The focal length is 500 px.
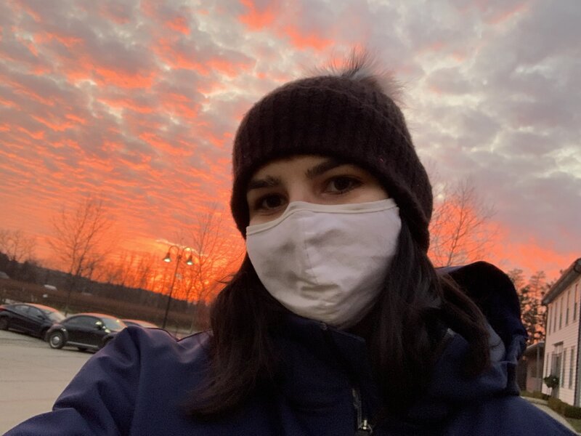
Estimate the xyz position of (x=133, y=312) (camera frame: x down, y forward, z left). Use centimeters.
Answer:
(900, 4750, 1498)

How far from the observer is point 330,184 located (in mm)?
1796

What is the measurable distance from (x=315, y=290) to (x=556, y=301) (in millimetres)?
34291

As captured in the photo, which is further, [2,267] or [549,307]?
[2,267]

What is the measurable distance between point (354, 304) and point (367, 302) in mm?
61

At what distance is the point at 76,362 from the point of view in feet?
48.0

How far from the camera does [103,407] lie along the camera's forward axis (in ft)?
4.35

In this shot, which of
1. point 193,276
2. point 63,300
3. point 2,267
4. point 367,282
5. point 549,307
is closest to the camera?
point 367,282

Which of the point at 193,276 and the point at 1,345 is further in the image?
the point at 193,276

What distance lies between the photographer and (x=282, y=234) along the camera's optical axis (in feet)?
5.77

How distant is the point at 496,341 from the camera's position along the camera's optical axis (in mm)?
1668

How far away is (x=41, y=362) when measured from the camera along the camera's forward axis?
13.4m

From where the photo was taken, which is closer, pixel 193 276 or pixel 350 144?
pixel 350 144

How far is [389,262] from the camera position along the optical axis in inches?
70.4

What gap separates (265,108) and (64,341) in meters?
19.2

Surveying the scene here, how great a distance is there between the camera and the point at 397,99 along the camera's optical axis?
7.37 ft

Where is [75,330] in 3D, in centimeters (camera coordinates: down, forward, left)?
(424, 1864, 809)

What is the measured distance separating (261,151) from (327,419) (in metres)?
0.94

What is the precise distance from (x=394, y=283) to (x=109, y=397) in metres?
0.96

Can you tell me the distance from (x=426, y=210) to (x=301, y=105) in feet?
2.15

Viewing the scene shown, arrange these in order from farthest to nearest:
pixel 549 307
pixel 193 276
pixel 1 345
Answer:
pixel 549 307, pixel 193 276, pixel 1 345

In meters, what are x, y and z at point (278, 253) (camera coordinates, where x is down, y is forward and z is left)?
(0.13, 1.79, 0.04)

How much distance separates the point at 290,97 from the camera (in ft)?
6.28
